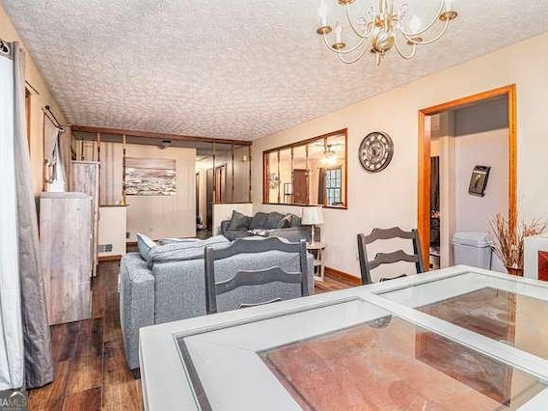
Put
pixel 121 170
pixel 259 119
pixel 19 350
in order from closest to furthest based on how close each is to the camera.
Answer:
pixel 19 350 < pixel 259 119 < pixel 121 170

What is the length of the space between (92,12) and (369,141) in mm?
3190

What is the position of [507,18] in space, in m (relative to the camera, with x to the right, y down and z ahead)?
(1.67, -1.33, 2.26)

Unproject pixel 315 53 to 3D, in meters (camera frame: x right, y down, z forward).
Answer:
(0.36, -1.33, 2.79)

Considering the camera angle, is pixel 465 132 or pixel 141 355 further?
pixel 465 132

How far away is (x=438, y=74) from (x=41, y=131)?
13.6 feet

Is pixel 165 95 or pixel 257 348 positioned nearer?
pixel 257 348

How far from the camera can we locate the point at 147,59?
2.93 metres

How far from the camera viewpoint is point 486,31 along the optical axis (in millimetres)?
2426

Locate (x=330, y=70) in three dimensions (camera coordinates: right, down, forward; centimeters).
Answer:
(57, -135, 319)

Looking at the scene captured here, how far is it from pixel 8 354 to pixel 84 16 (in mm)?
2218

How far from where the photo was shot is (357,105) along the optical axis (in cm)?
430

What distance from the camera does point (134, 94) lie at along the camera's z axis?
3973 millimetres

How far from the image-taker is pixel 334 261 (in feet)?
15.7

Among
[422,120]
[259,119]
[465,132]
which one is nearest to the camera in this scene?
[422,120]

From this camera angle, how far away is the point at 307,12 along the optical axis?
215 centimetres

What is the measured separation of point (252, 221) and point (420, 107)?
3814 mm

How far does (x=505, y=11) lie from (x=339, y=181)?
312 cm

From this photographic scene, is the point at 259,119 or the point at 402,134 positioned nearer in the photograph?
the point at 402,134

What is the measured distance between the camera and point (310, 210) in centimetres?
467

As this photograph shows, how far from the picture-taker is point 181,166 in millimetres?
8108

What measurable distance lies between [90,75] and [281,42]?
7.03ft

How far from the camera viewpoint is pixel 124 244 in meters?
5.99
